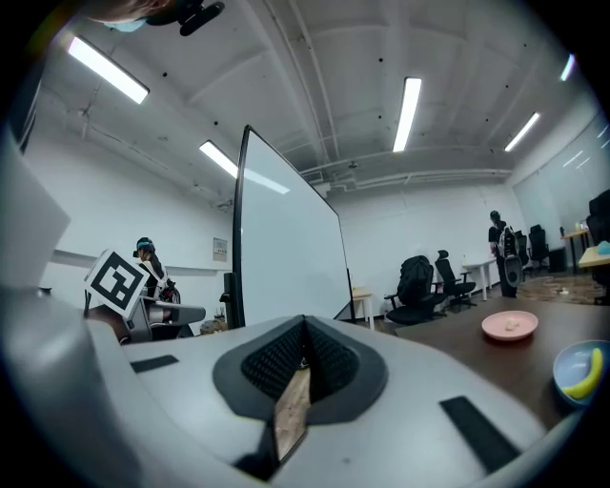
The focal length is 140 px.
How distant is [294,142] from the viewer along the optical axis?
248.3cm

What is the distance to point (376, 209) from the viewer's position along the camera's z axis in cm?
318.6

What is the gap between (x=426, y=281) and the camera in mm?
1609

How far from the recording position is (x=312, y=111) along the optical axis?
68.20 inches

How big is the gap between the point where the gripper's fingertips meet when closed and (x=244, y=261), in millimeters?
300

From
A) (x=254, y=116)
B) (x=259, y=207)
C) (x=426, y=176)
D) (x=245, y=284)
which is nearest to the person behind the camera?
(x=245, y=284)

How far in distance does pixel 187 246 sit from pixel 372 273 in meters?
4.033

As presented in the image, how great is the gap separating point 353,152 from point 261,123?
212.0 cm

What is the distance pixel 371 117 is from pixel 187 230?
437.6 cm

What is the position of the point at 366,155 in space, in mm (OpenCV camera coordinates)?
(1119, -1667, 2326)

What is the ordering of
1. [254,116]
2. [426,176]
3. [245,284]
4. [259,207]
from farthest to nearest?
[426,176] → [254,116] → [259,207] → [245,284]

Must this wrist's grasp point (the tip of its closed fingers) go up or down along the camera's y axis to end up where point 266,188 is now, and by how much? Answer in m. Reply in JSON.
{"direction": "up", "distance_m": 0.265}

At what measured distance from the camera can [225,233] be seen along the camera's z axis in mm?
3600

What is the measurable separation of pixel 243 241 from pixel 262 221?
11.4cm

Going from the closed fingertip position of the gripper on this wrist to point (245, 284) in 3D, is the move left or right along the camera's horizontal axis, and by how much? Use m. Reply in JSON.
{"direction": "left", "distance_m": 0.151}

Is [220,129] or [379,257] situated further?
[379,257]

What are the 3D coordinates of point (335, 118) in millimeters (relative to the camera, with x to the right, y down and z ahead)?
(522, -2324, 2118)

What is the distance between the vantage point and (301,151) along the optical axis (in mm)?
2716

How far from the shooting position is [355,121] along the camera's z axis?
7.170 ft

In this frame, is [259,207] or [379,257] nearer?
[259,207]

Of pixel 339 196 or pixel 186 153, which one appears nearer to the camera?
pixel 186 153

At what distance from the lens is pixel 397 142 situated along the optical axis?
173.4 cm

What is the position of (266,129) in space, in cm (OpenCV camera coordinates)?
(-71.0, -204.4, 208.6)

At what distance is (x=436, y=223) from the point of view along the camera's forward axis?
2.683 metres

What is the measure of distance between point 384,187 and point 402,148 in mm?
1416

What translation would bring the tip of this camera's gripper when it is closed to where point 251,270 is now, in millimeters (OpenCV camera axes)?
(-144, 16, 268)

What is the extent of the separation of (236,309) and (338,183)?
123.69 inches
